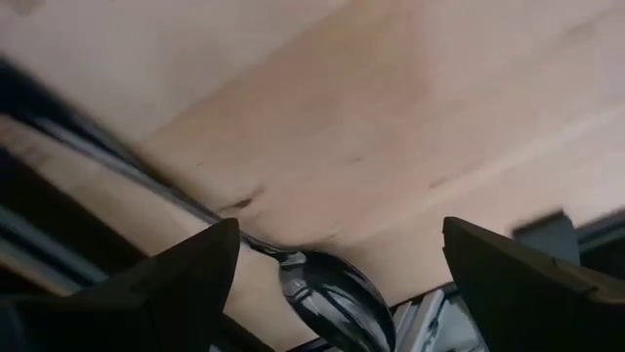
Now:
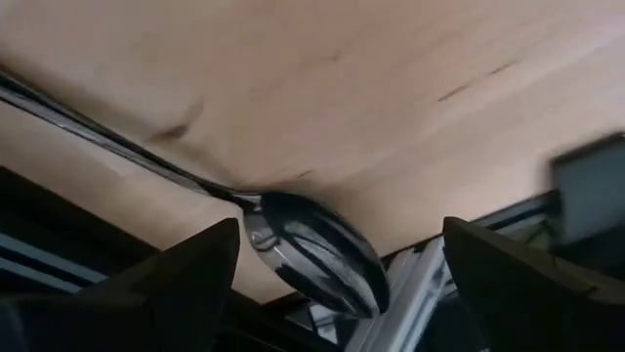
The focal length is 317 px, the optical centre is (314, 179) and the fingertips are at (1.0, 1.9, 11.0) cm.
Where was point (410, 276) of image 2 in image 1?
[411, 325]
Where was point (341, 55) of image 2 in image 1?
[362, 157]
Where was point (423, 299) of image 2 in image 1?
[422, 346]
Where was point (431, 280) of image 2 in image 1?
[428, 328]
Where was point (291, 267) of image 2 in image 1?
[319, 314]
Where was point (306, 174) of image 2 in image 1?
[331, 237]
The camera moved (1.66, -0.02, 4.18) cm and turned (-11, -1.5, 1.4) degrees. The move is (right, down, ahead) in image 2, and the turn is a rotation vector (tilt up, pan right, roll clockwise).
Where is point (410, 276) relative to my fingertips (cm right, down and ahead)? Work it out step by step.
Match in image 1: (411, 325)
Lens distortion: small, but the shift is too small to rely on once the turn is undone
Depth by eye ≈ 14.2 cm
Right of the camera = (x − centre x) × depth ÷ focal length = (410 − 314) × 14.2 ÷ 317 = 4.3 cm
Down from the camera = (y − centre y) × depth ÷ focal length = (276 − 179) × 14.2 ÷ 317 = 4.3 cm
From the fingertips = (right, down, depth) − fingertips = (4.3, 4.3, 14.2) − (1.0, 1.9, 11.0) = (3.3, 2.4, 3.2) cm
Between the fingers? no
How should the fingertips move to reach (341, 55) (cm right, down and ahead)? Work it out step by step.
Match in image 1: (362, 157)
Lens distortion: small
With the camera's turn undone = (362, 157) rotated by (11, 1.5, -1.4) degrees = (371, 93)
Shift in y = 93 − 55 = 38 px
Pixels from centre = 93 − 179 = -86 px
Depth = (focal length × move down − pixels from centre × move ahead) ÷ shift = (317 × (-0.02) − (-86) × 4.18) ÷ 38 = (-6.34 − (-359.48)) ÷ 38 = 353.14 ÷ 38 = 9.3 cm
Right of the camera = (x − centre x) × depth ÷ focal length = (341 − 314) × 9.3 ÷ 317 = 0.8 cm
Down from the camera = (y − centre y) × depth ÷ focal length = (55 − 179) × 9.3 ÷ 317 = -3.6 cm
From the fingertips = (right, down, depth) − fingertips = (0.8, -3.6, 9.3) − (1.0, 1.9, 11.0) = (-0.2, -5.5, -1.7) cm
Between the fingers? no
